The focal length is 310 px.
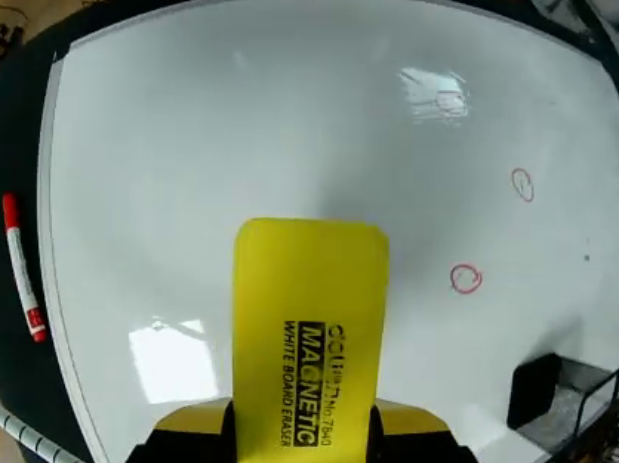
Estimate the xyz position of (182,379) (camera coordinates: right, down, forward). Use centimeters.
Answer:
(-9.6, 11.0, 20.2)

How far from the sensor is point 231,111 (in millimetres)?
232

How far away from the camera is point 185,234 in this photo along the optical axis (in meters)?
0.22

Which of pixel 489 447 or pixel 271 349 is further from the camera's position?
pixel 489 447

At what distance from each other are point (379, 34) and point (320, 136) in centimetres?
13.8

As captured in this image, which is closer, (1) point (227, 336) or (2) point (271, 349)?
(2) point (271, 349)

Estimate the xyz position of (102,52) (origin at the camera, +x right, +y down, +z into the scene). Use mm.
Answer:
(-204, -190, 226)

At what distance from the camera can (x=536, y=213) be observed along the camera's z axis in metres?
0.26

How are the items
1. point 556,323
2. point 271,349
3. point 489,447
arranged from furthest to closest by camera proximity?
point 556,323, point 489,447, point 271,349

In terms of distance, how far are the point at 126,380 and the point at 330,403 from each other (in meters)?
0.20

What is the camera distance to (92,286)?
20.2 centimetres

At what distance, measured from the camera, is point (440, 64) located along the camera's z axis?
0.26m

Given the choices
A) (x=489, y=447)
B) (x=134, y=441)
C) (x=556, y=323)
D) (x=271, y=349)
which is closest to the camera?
(x=271, y=349)

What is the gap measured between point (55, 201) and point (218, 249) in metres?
0.16

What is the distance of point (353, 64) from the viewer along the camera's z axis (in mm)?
250

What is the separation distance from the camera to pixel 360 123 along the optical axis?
0.799ft

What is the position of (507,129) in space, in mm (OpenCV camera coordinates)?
(204, -112, 265)

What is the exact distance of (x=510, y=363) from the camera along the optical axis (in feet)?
0.78

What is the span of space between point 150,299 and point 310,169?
15.5 cm

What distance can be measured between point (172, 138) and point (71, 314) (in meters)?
0.17

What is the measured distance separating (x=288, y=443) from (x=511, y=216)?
10.85 inches

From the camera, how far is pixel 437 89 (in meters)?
0.26

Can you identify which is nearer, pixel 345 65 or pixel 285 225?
pixel 285 225
